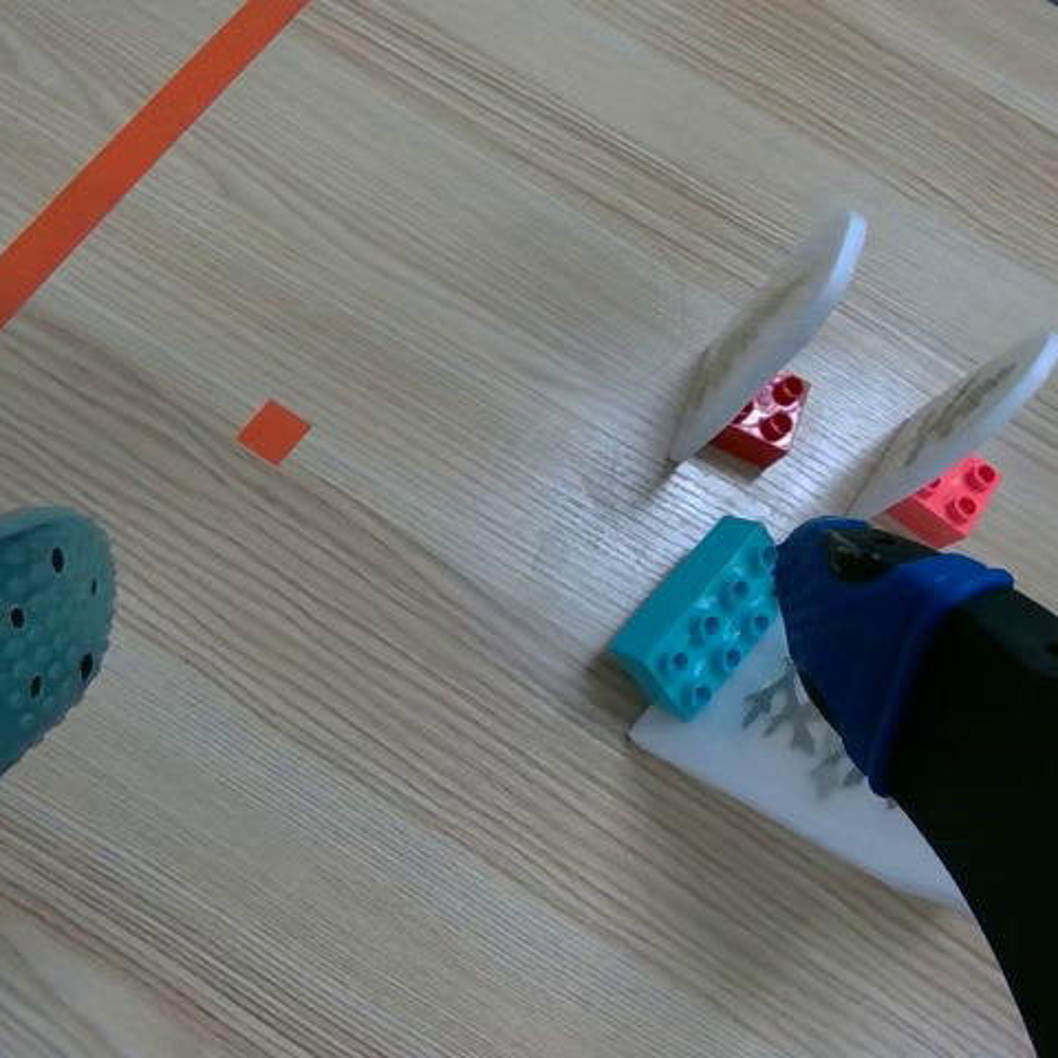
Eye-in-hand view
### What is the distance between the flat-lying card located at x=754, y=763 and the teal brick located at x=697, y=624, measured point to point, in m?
Around 0.047 meters, point to point.

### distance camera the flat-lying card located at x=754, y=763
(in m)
It's roughly 0.263 meters from the lens.

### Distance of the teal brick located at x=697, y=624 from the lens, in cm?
28.4 centimeters.

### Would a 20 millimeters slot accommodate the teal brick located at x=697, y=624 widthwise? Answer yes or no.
No

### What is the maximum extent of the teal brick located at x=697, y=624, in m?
Somewhere around 0.068 meters.

